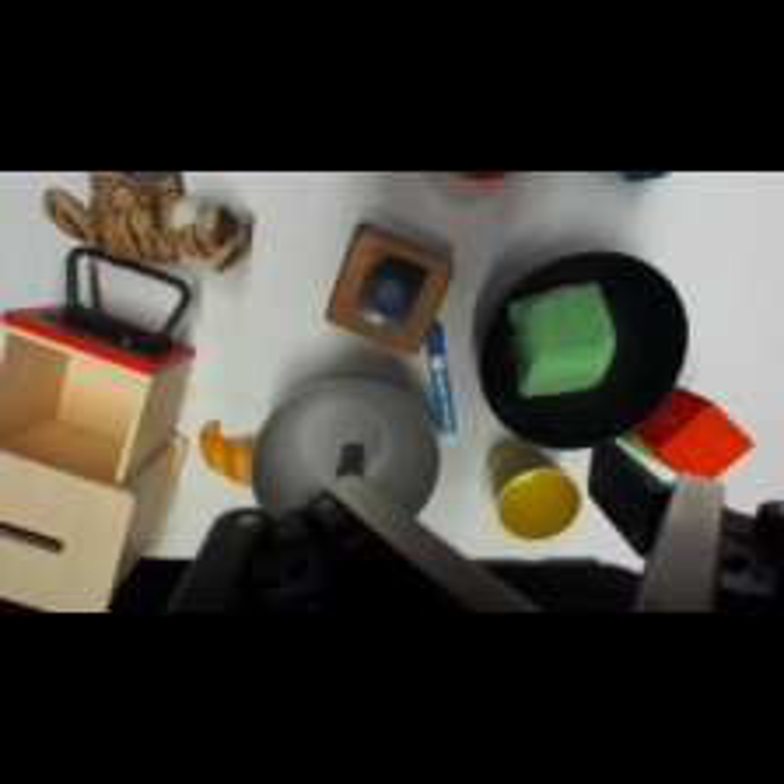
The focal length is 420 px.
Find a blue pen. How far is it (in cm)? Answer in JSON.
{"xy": [435, 348], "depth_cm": 40.6}
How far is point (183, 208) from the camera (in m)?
0.324
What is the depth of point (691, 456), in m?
0.349
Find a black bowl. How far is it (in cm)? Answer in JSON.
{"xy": [652, 323], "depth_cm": 37.2}
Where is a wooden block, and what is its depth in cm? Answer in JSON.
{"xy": [372, 243], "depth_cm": 34.9}
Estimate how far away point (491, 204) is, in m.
0.374
